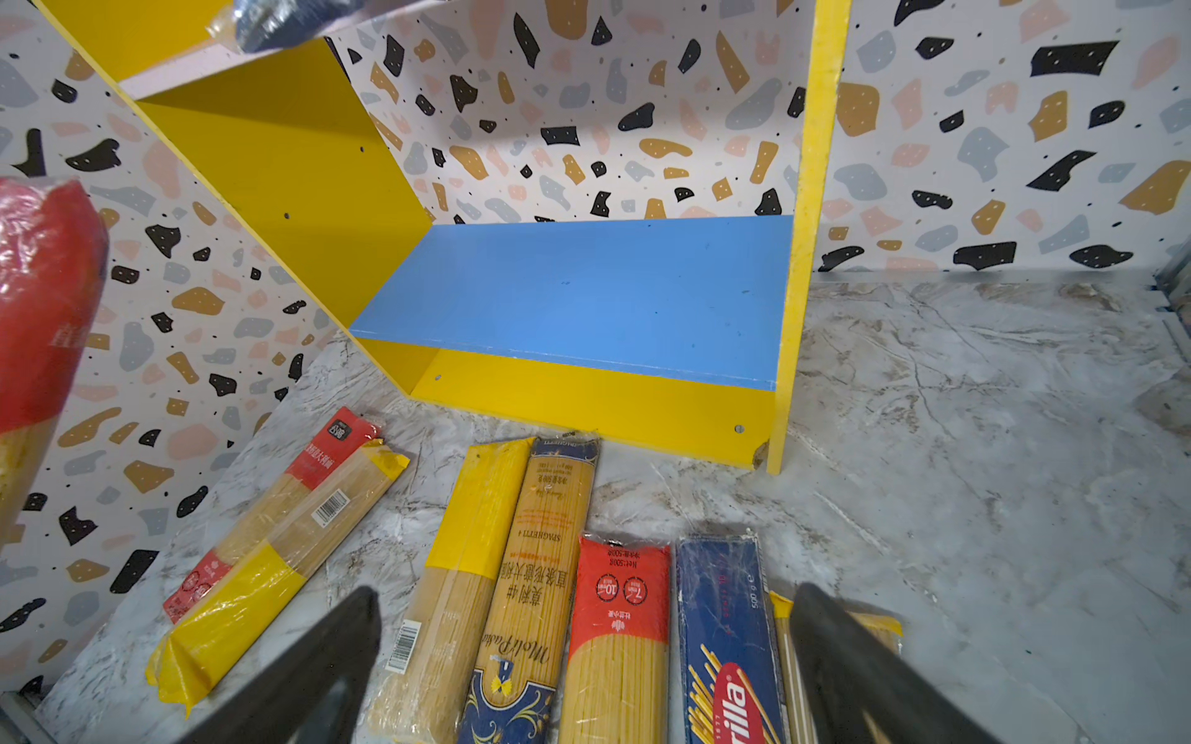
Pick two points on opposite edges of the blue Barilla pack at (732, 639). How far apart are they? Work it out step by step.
True span: about 6.9 cm
Endpoints: (680, 643), (774, 637)
Span in the image = sqrt((774 - 680)^2 + (643 - 637)^2) = 94 px
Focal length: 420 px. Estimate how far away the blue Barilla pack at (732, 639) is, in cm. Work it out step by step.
Depth = focal length * true span / span in the image = 420 * 6.9 / 94 = 30.8 cm
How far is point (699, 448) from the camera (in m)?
0.443
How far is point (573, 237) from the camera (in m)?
0.502
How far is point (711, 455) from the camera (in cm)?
43.4
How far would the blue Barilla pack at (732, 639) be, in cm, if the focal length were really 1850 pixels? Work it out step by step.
Depth = focal length * true span / span in the image = 1850 * 6.9 / 94 = 135.8 cm
